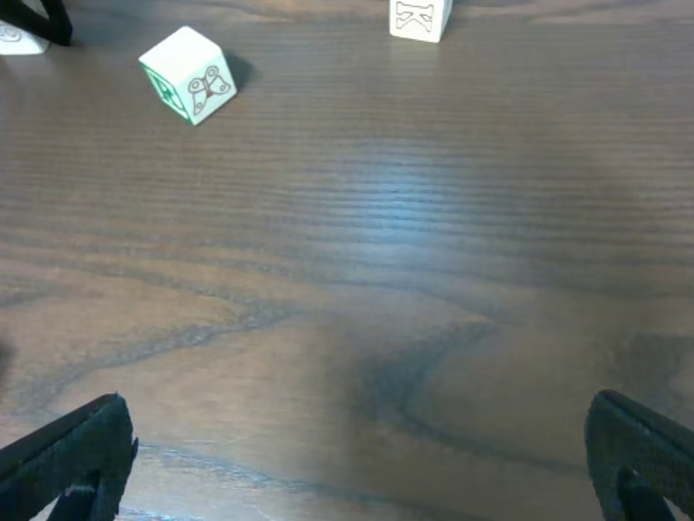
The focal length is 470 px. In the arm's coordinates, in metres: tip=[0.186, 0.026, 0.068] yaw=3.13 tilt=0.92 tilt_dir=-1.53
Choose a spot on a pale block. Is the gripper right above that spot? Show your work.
Pale block: at (408, 26)
Where the gripper would land: (368, 464)
Error right in the picture ≈ 0.024 m
Error up in the picture ≈ 0.217 m
Picture right, in the arm's axes = (cos(yaw), sin(yaw)) = (cos(3.13), sin(3.13)) = (-1.000, 0.012)
Picture up, in the arm's axes = (-sin(yaw), cos(yaw)) = (-0.012, -1.000)
Move = error right × picture right + error up × picture up = 0.024 × (-1.000, 0.012) + 0.217 × (-0.012, -1.000) = (-0.027, -0.217) m
New position = tip + move = (0.186, 0.026) + (-0.027, -0.217) = (0.159, -0.191) m
Distance to move = √((-0.027)² + (-0.217)²) = 0.219 m
Lined up (within 0.02 m)? 0.219 ≥ 0.02, so no
